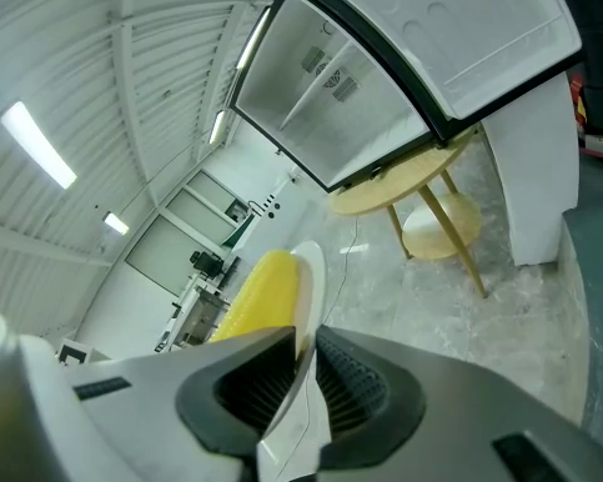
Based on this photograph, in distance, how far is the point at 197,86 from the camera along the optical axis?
2594 millimetres

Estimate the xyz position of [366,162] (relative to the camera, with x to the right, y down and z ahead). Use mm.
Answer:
(185, -225, 498)

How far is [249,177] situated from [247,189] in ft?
1.11

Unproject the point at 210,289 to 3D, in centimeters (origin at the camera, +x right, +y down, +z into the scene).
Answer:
(-235.9, 123.7, 454.3)

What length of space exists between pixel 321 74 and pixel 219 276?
520.4 centimetres

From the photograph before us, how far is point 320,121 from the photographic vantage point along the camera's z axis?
0.66 meters

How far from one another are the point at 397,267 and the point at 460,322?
513 millimetres

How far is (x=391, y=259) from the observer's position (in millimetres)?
1192

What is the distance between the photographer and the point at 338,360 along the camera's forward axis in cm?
8.3

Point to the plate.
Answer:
(311, 281)

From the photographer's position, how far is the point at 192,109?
3.05m

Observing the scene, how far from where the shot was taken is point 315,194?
340.4cm

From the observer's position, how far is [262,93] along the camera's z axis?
1.761ft

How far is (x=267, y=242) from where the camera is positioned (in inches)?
114.85

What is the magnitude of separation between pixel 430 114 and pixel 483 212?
0.93m

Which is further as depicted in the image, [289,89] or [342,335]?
[289,89]

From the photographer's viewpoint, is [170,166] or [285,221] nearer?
[285,221]

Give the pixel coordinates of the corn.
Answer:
(260, 294)

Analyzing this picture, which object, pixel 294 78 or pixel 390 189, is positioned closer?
pixel 390 189
